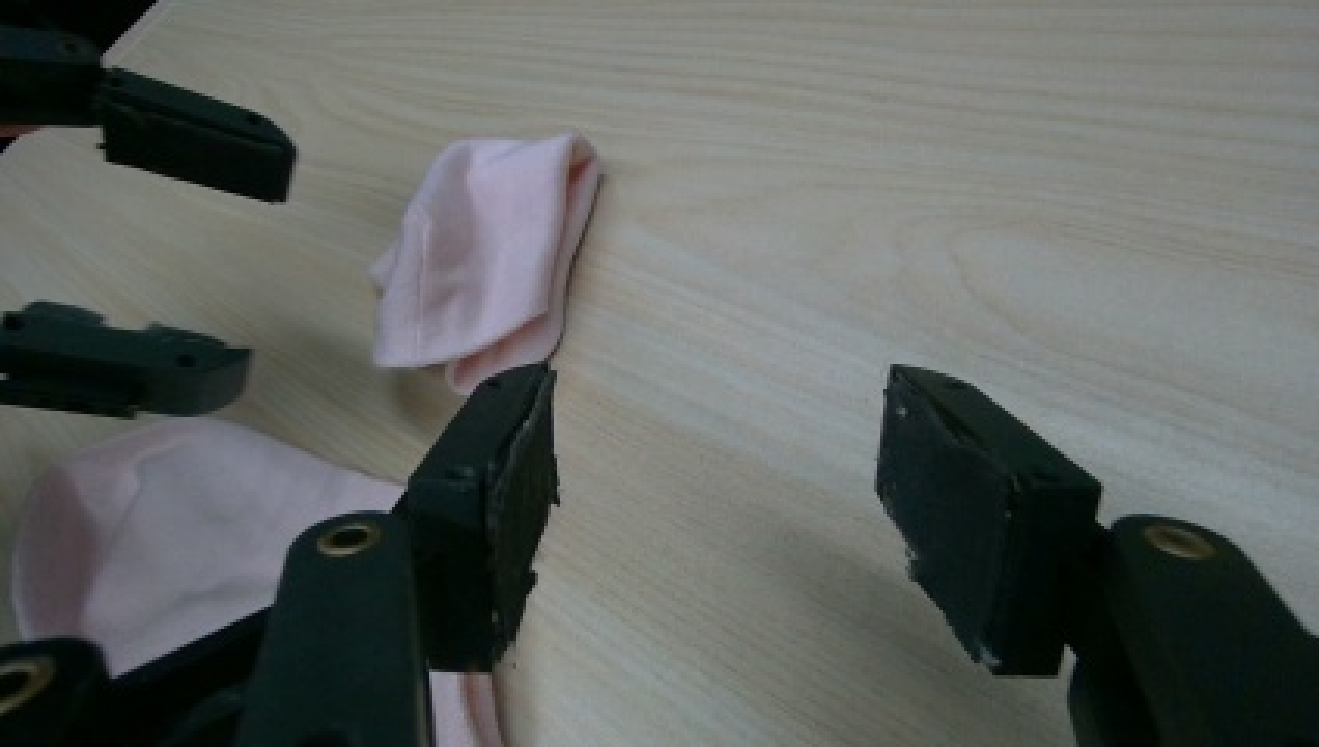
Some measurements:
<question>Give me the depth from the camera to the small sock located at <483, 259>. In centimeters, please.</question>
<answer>19.8</answer>
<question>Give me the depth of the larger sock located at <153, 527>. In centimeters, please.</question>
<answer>21.2</answer>
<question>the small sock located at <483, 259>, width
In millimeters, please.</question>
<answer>53</answer>
